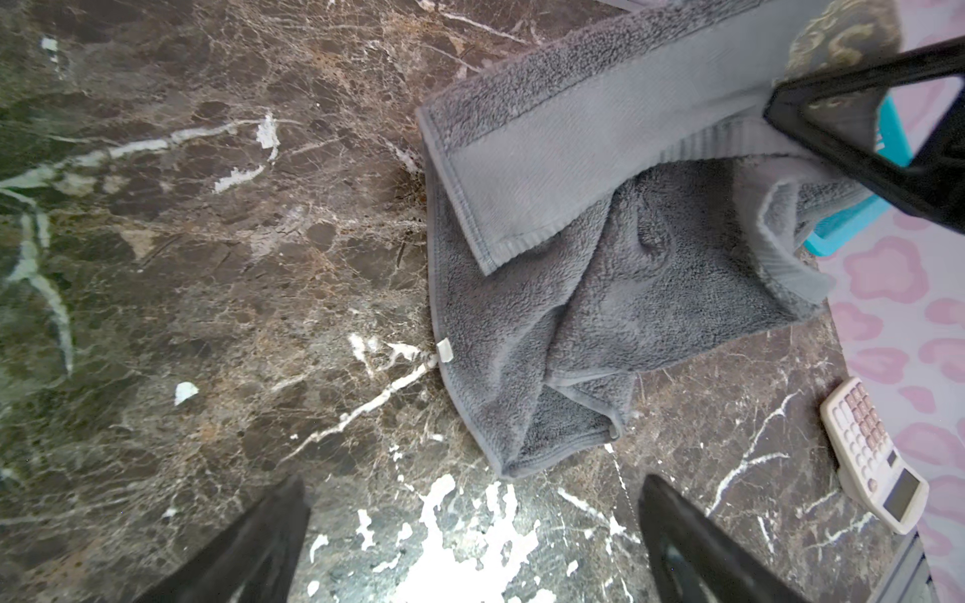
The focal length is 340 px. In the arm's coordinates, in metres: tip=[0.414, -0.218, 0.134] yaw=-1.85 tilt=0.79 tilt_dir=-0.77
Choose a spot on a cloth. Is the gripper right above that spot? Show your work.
Cloth: at (624, 206)
Spot straight below the gripper: (377, 434)
Offset right in the picture: about 0.123 m
Offset up in the picture: about 0.124 m
Picture right, in the arm's axes = (cos(yaw), sin(yaw)) = (cos(-1.85), sin(-1.85)) = (-0.276, -0.961)
Picture up, in the arm's axes = (-sin(yaw), cos(yaw)) = (0.961, -0.276)
Move = offset right * picture right + offset up * picture up = 0.123 * (-0.276, -0.961) + 0.124 * (0.961, -0.276) = (0.085, -0.152) m
New position = tip + move = (0.414, -0.218) + (0.085, -0.152) = (0.499, -0.370) m
Length of the move = sqrt(0.085^2 + (-0.152)^2) = 0.174 m
Lined up (within 0.02 m)? 0.174 >= 0.02, so no
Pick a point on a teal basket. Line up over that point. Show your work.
Teal basket: at (839, 227)
Spot straight below the gripper: (377, 434)
Offset right in the picture: about 0.341 m
Offset up in the picture: about 0.140 m
Picture right, in the arm's axes = (cos(yaw), sin(yaw)) = (cos(-1.85), sin(-1.85)) = (-0.276, -0.961)
Picture up, in the arm's axes = (-sin(yaw), cos(yaw)) = (0.961, -0.276)
Move = offset right * picture right + offset up * picture up = 0.341 * (-0.276, -0.961) + 0.140 * (0.961, -0.276) = (0.040, -0.366) m
New position = tip + move = (0.414, -0.218) + (0.040, -0.366) = (0.454, -0.584) m
Length of the move = sqrt(0.040^2 + (-0.366)^2) = 0.368 m
Lined up before the move (within 0.02 m)? 0.368 >= 0.02, so no
